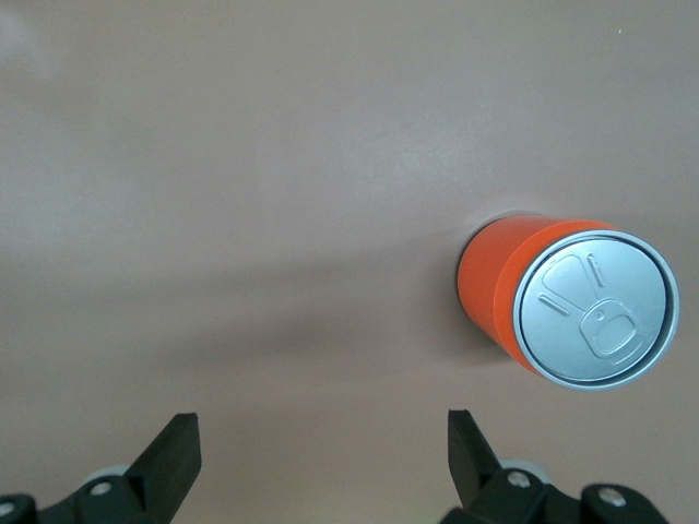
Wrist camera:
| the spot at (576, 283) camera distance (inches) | 16.4 |
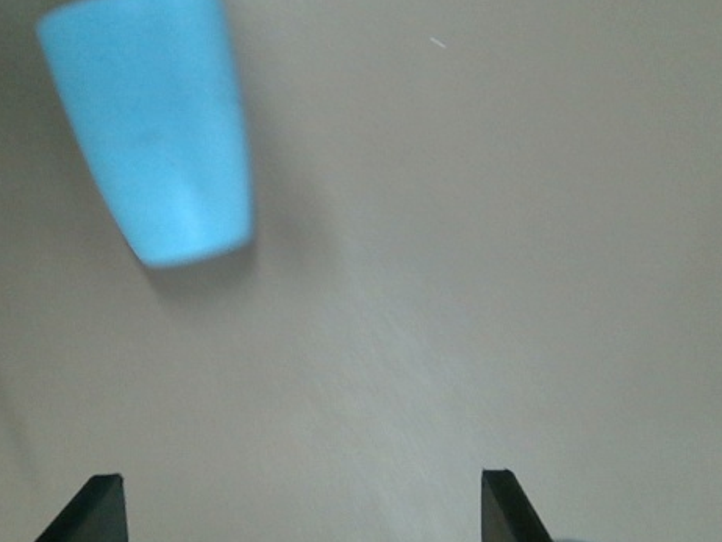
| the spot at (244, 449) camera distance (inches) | 12.6 |
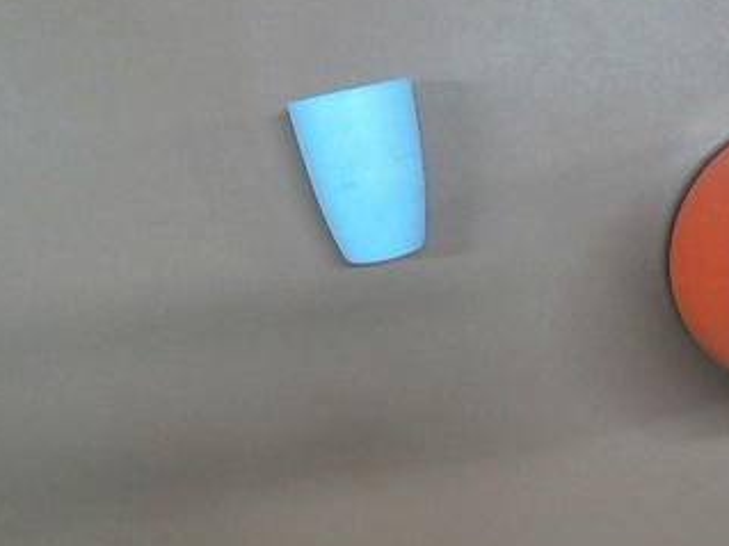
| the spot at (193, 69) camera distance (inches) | 24.3 |
